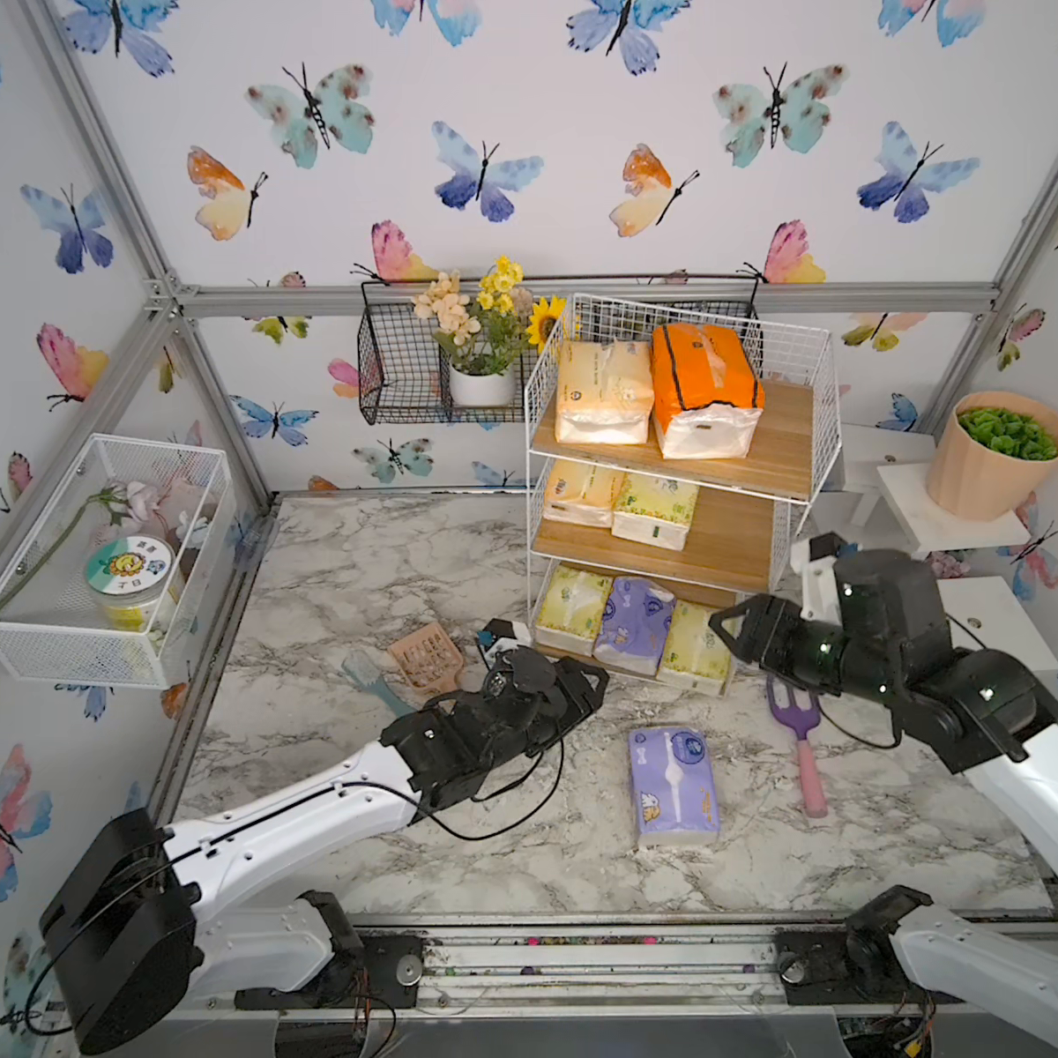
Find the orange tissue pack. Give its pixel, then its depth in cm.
(706, 397), 65.6 cm
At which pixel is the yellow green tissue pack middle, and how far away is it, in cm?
(646, 510), 80.0 cm
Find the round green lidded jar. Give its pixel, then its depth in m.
(126, 576), 0.658 m
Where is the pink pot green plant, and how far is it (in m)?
(994, 453), 0.788 m
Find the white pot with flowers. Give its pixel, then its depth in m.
(491, 322), 0.867 m
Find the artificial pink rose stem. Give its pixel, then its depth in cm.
(132, 502), 76.5 cm
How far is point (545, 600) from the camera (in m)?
1.002
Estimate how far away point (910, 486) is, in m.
0.928
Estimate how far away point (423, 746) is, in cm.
57.2
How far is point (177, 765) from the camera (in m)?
0.959
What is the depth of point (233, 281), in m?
0.944
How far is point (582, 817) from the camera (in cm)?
86.4
